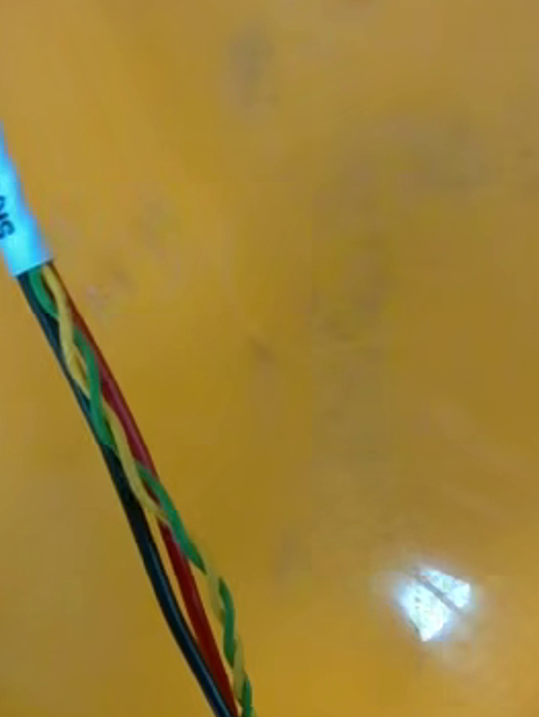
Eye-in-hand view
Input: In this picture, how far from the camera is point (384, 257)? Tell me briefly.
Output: It's 4.6 in away.
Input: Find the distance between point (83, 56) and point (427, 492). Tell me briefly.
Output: Straight line: 3.2 in.
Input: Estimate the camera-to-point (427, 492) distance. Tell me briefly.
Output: The camera is 5.2 in from point (427, 492).
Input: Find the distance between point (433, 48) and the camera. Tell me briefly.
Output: That's 4.3 in.
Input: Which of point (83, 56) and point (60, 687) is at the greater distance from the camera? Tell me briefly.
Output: point (60, 687)
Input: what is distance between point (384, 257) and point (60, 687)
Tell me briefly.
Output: Somewhere around 3.7 in.
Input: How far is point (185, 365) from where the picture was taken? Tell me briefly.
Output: 4.7 in or so.
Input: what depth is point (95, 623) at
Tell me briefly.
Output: Somewhere near 5.3 in.
